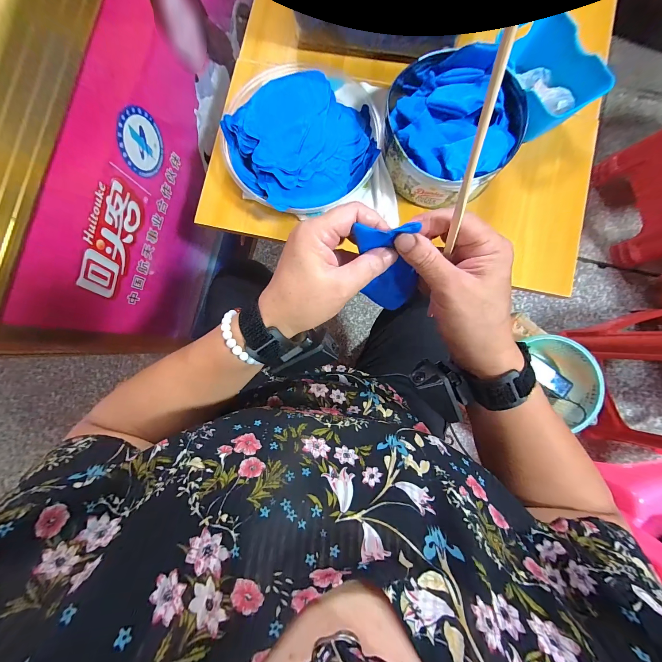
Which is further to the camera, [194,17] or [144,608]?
[194,17]

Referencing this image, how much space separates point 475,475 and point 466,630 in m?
0.11

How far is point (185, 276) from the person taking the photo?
60.8 centimetres

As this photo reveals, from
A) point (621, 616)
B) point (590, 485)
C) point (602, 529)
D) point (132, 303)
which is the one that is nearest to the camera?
point (621, 616)

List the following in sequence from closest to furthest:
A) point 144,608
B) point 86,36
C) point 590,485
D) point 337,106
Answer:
point 144,608 → point 590,485 → point 86,36 → point 337,106

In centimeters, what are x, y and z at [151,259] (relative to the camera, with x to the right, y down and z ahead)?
(-32.2, -12.9, 49.7)

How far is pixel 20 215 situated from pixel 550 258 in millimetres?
667

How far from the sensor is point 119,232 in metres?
0.42

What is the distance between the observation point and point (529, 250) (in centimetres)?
42.9

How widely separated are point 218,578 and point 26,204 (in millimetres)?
393

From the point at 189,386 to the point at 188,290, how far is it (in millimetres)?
447

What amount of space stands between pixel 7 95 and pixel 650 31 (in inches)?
65.61

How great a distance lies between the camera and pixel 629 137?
2.891 ft

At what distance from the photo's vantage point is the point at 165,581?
13.5 centimetres

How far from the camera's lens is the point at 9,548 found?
13.6cm

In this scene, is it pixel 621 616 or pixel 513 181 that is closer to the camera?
pixel 621 616

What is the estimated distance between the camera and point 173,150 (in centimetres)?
49.0

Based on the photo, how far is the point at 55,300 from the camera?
0.35 metres

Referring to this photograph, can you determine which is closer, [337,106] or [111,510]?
[111,510]

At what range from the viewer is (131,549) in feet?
0.48

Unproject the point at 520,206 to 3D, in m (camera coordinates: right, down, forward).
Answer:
(0.296, -0.195, 0.435)

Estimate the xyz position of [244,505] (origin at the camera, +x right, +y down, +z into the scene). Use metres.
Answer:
(-0.052, 0.104, 0.165)

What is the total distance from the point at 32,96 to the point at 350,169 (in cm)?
36.0
